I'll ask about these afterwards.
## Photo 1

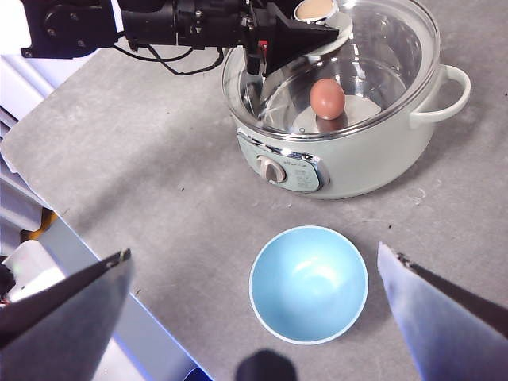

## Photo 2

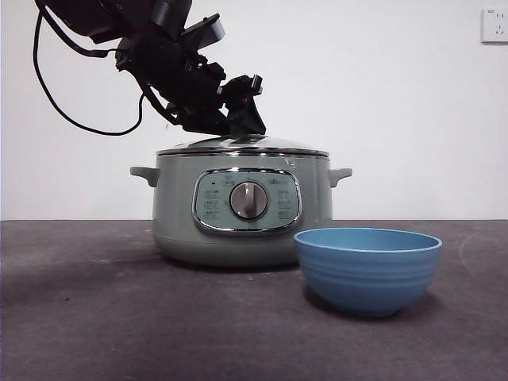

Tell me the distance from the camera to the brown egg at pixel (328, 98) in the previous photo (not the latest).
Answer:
0.434 m
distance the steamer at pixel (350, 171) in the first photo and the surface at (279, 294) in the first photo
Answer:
0.156 m
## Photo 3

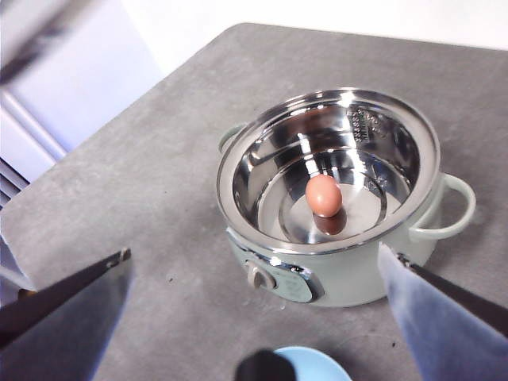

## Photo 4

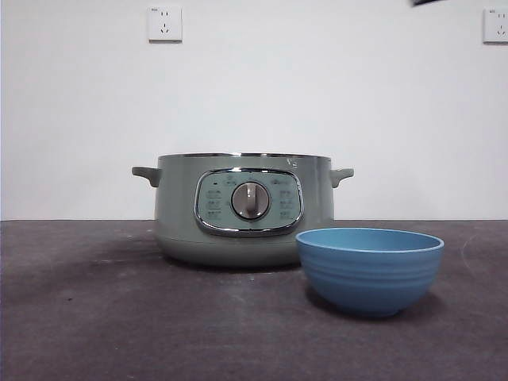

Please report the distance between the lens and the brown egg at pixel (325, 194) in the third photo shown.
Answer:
0.410 m
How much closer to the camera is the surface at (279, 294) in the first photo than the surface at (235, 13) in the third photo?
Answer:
0.607 m
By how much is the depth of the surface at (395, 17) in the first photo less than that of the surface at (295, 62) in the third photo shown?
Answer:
0.369 m
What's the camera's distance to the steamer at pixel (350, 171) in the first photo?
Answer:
0.381 m
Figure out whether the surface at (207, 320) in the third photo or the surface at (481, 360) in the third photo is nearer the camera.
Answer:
The surface at (481, 360) in the third photo
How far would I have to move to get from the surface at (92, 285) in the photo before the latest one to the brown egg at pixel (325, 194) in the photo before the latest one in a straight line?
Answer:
0.334 m
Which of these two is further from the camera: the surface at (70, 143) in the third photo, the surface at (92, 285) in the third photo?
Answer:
The surface at (70, 143) in the third photo
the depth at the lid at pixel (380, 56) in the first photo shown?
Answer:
0.452 m
